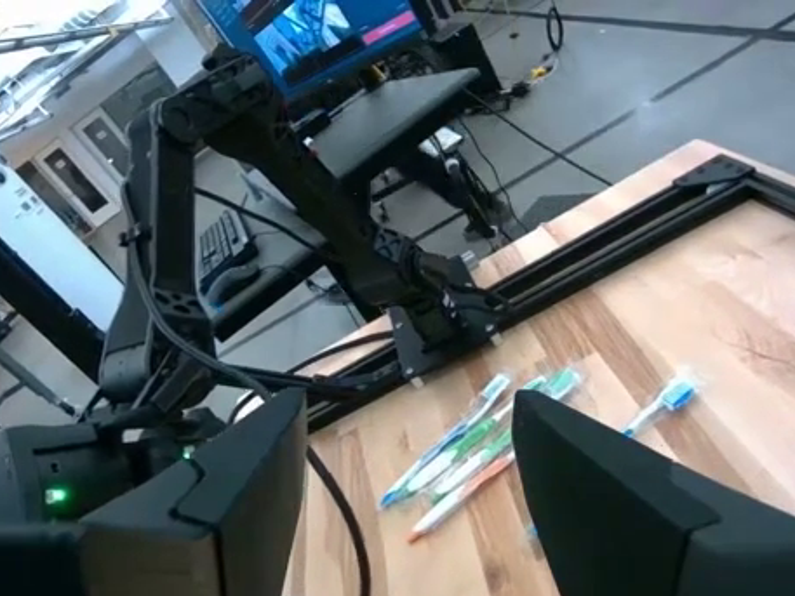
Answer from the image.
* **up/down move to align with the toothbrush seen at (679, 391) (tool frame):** 169 mm down
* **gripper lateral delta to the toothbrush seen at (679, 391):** 257 mm right
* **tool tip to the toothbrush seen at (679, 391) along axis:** 320 mm
